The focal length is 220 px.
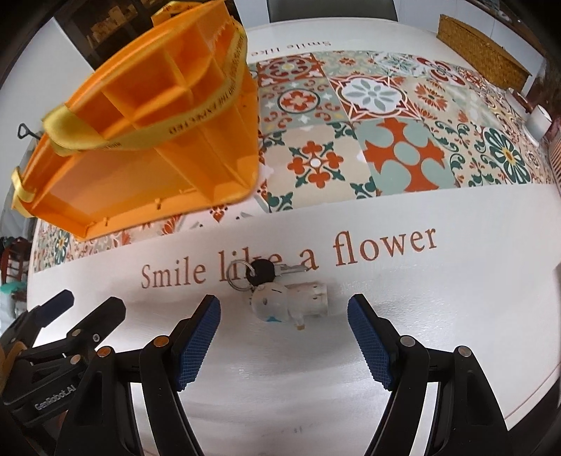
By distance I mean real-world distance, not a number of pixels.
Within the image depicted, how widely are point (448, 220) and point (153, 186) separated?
262 mm

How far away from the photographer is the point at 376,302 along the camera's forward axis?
144mm

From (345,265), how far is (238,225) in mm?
94

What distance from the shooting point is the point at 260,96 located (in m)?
0.231

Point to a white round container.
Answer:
(540,119)

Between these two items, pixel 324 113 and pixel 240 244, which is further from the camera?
pixel 324 113

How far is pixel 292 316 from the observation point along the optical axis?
0.431 feet

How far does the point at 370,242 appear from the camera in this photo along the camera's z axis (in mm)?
158

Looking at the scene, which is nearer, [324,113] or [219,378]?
[219,378]

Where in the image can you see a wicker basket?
[484, 60]

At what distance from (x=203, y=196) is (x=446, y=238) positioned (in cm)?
20.6

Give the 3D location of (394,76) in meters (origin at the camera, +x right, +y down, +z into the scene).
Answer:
(0.159, -0.239, 0.213)

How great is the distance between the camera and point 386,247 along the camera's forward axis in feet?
0.506

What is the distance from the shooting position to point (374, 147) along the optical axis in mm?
181

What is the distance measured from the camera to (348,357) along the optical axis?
0.136 metres

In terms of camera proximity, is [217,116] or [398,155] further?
[398,155]

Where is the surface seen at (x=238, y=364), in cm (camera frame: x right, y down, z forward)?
(-3.5, 9.6, 14.7)

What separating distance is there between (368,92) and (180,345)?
0.991 ft

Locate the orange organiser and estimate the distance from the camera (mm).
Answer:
(158, 140), 95 mm

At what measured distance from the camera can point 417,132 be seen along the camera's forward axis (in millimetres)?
179
